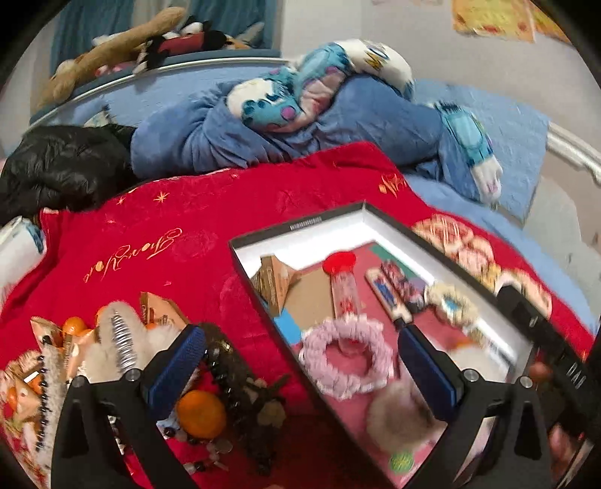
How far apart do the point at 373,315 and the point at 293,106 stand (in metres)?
0.554

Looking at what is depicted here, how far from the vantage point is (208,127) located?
49.6 cm

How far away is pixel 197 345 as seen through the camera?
9.7 cm

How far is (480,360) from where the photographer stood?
98 millimetres

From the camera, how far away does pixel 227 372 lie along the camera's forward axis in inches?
5.92

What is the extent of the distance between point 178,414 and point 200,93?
757 mm

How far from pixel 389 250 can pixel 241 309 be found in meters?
0.201

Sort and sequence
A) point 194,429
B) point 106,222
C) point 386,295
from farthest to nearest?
point 106,222
point 386,295
point 194,429

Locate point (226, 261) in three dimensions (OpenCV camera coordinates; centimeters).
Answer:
(-9.7, 0.4, 28.6)

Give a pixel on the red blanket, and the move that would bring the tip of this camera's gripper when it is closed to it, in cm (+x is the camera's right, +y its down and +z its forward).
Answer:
(158, 226), offset (-25.9, -9.3, 22.7)

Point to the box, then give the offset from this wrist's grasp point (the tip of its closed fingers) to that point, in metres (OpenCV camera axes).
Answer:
(297, 228), offset (-0.005, -0.073, 0.163)

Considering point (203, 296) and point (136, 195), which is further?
point (136, 195)

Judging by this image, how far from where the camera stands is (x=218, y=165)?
1.776ft

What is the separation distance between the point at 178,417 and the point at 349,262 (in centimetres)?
22.2

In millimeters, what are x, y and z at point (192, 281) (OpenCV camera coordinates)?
(-132, 28, 257)

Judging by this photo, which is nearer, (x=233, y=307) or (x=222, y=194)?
(x=233, y=307)

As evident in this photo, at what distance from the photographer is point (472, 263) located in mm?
277

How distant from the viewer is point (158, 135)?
1.513ft

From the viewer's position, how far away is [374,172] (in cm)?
47.1
